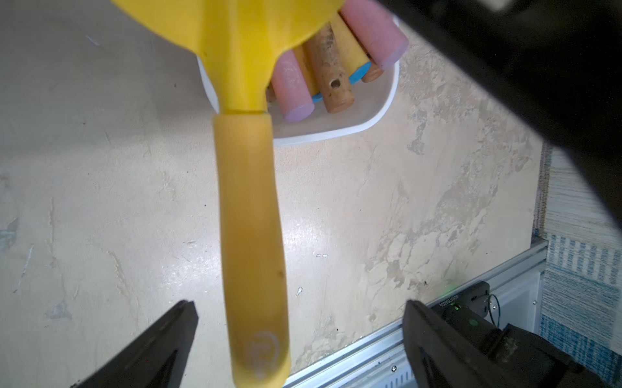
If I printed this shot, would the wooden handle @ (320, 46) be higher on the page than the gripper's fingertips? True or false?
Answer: true
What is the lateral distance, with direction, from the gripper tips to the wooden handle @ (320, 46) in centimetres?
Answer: right by 1.4 centimeters
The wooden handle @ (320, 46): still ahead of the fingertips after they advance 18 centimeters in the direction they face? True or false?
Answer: false
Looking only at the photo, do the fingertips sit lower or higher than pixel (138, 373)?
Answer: higher
